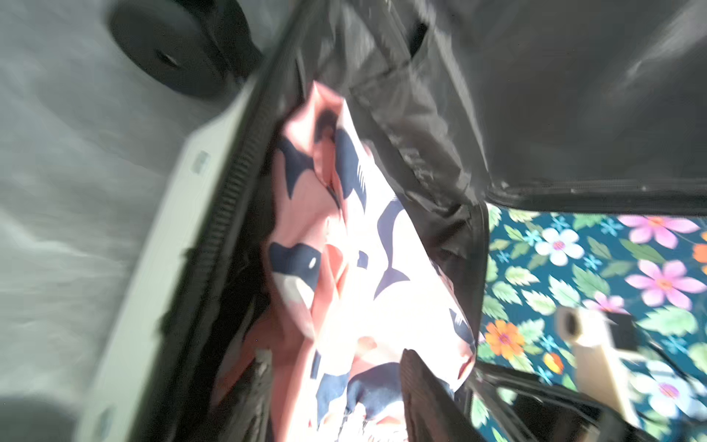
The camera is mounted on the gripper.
- TCP to the black wheel along tool axis: 10.8 cm
- left-right and up-down from the gripper axis to the black wheel: left: 10.0 cm, then up: 11.4 cm
